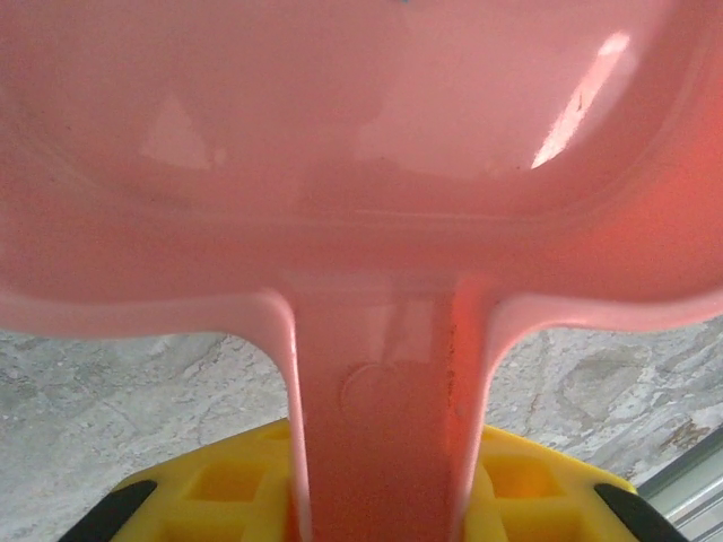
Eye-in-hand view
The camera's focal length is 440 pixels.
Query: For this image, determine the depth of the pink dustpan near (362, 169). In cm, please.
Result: Roughly 8.5 centimetres
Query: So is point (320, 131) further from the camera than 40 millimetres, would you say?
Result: Yep
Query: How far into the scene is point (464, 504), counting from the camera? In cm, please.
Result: Roughly 5.9 centimetres
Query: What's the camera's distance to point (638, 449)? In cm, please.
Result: Roughly 17.7 centimetres
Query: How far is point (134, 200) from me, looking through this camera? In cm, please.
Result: Roughly 8.1 centimetres
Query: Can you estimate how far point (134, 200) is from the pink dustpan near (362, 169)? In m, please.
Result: Roughly 0.042 metres
